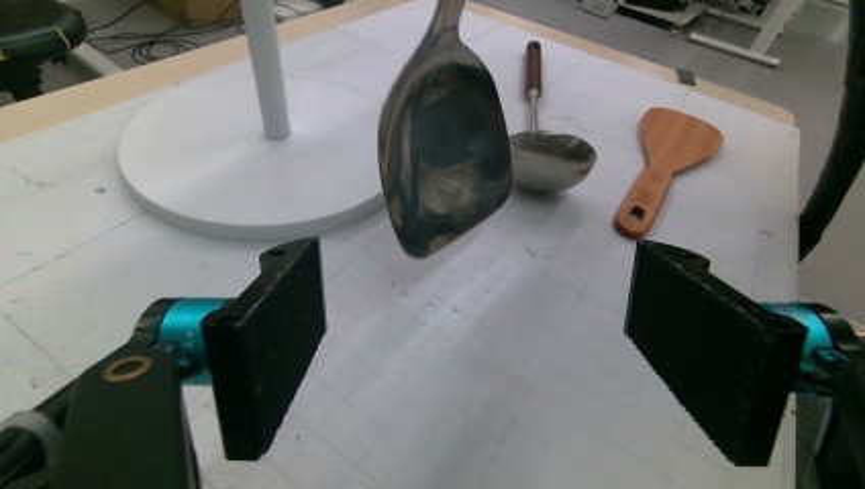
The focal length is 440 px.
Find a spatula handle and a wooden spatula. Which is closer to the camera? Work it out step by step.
Spatula handle: at (643, 198), depth: about 33.8 cm
Wooden spatula: at (682, 139), depth: about 41.7 cm
Comparison: 33.8 < 41.7
Closer: spatula handle
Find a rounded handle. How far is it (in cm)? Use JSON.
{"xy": [533, 47], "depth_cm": 51.6}
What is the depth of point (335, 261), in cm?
26.7
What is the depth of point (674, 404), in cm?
22.8
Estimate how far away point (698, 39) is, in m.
2.719
